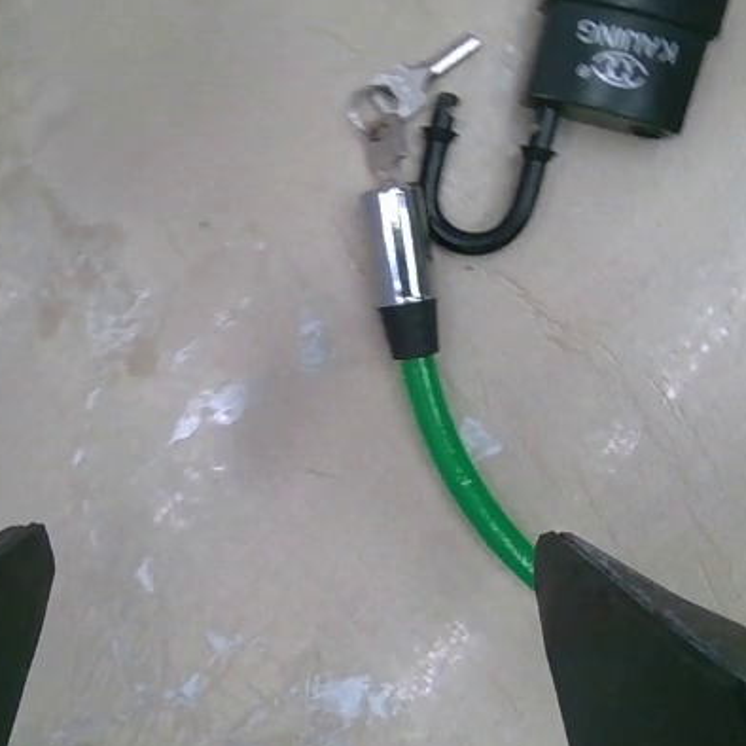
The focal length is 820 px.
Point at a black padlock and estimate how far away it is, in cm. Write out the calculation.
Pixel: (635, 10)
Opposite edges: (545, 20), (704, 56)
Apparent span = √((704 − 545)² + (56 − 20)²) = 163 px
Real span ≈ 5.2 cm
Depth = focal length × real span ÷ apparent span = 820 × 5.2 ÷ 163 = 26.2 cm
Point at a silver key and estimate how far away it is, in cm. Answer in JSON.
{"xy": [394, 95], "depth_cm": 28.3}
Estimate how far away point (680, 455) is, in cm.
29.7
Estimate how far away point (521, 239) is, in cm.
28.9
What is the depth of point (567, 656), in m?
0.13
